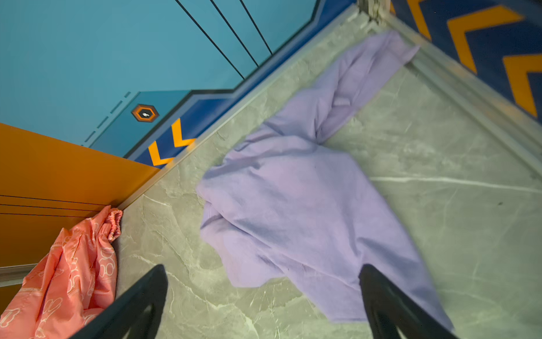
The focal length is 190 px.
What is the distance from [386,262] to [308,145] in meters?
0.159

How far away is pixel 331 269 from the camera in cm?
24.5

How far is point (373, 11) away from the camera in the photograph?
36.1cm

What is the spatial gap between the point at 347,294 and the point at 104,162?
530 millimetres

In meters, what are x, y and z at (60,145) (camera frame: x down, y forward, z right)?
(-0.044, 0.353, -0.403)

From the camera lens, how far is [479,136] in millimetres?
235

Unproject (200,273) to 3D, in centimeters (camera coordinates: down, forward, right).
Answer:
(18.1, 36.4, -13.3)

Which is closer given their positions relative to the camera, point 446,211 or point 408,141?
point 446,211

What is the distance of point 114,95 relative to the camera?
324 millimetres

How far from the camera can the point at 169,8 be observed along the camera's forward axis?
0.264m

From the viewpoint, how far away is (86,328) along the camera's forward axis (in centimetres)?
6.0

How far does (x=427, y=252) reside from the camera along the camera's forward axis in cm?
23.4

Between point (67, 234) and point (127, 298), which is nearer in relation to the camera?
point (127, 298)

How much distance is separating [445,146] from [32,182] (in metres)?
0.733

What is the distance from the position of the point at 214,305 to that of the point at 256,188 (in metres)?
0.211

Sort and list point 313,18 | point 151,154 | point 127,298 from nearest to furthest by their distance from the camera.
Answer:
point 127,298 → point 313,18 → point 151,154

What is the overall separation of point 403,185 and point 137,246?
554mm

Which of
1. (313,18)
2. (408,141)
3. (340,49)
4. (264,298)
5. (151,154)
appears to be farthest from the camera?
(151,154)

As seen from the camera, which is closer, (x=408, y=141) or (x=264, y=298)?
(x=408, y=141)

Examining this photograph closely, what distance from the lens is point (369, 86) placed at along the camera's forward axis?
0.987 ft

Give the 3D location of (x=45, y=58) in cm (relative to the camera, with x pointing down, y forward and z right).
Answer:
(-14.3, 24.9, -31.1)

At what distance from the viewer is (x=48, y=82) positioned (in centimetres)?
27.0

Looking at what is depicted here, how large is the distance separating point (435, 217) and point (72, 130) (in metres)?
0.579
